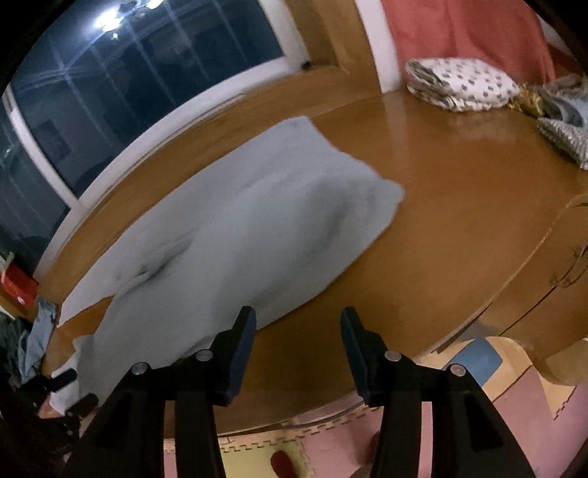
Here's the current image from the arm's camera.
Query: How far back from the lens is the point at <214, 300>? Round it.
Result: Around 18 centimetres.
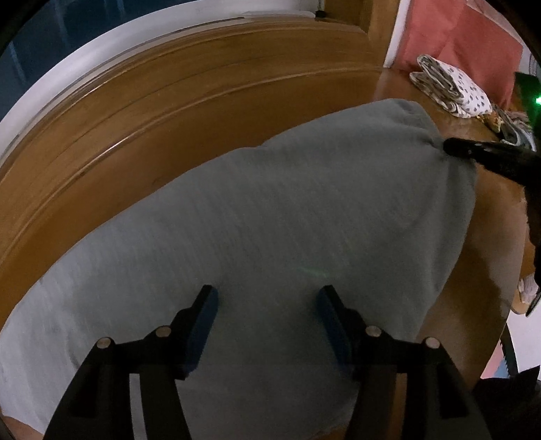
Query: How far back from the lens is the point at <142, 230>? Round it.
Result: Around 14 centimetres.
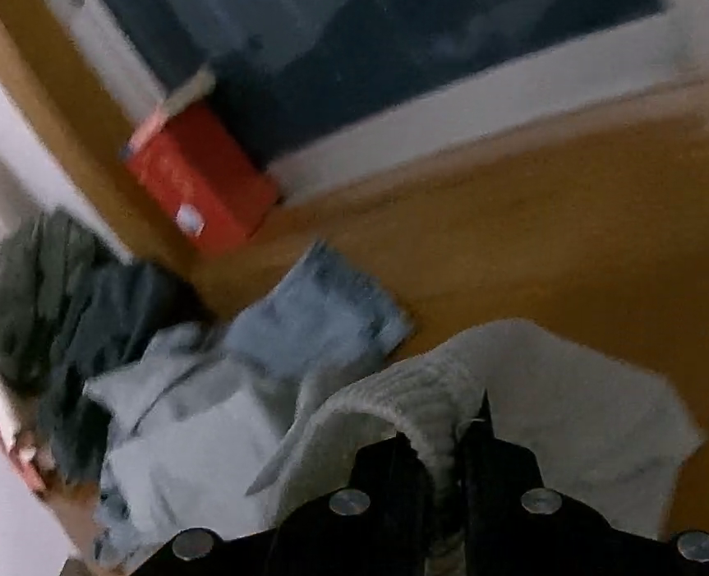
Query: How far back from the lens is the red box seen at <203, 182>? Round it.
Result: Around 59 centimetres.
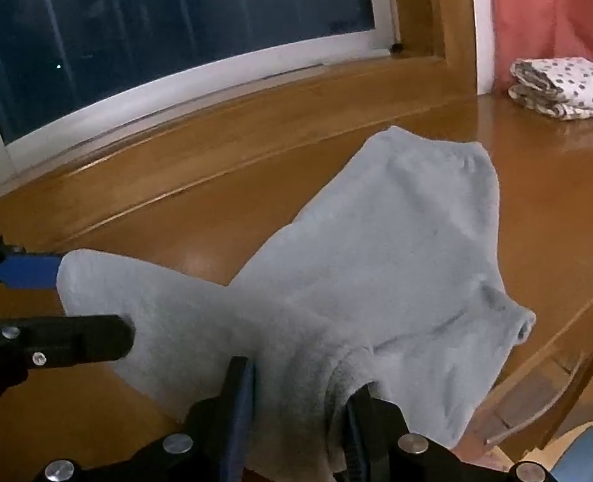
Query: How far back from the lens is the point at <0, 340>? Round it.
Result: Around 10 centimetres.
